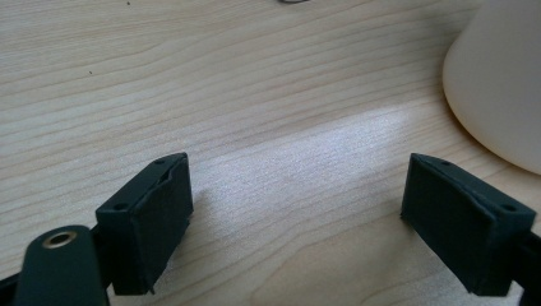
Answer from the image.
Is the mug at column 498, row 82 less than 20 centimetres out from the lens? Yep
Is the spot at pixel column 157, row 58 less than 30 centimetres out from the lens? Yep
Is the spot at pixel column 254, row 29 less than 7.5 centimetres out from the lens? Nope
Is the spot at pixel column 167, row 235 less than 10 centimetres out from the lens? Yep
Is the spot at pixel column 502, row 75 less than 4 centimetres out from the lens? Nope
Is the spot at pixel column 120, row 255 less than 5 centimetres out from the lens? Nope
